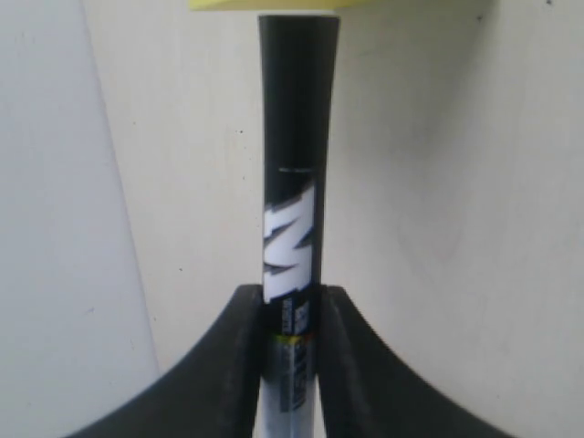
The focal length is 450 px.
Prompt: What distance is the marker located at (297,174) from the camera at? Answer in meters.
Response: 0.089 m

Prompt: Can you measure the marker located at (297,174) to pixel (76,379)? Answer in meters.
Response: 0.322 m

Prompt: How much extra distance from the camera does pixel (430,352) have compared with pixel (520,149)? Answer in meters.
Response: 0.043 m

Prompt: Of pixel (559,177) and pixel (76,379), which is a longer way from the camera?
Response: Pixel (76,379)

Prompt: how far pixel (526,115) from pixel (548,386)
Answer in meters.
Response: 0.082 m

Prompt: Which has the lower depth value, pixel (151,234) or pixel (548,386)?
Response: Pixel (548,386)

Prompt: Where along the depth axis is pixel (526,115), counting from the camera? Answer in meters.
Response: 0.121 m

